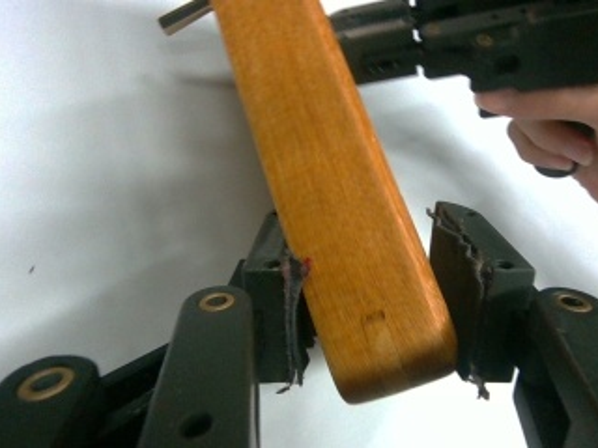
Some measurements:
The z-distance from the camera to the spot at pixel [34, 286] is 4.9 inches.
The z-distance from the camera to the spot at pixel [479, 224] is 3.5 inches.
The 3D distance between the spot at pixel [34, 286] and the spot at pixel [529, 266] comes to 5.2 inches.
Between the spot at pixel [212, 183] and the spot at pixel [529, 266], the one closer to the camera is the spot at pixel [529, 266].
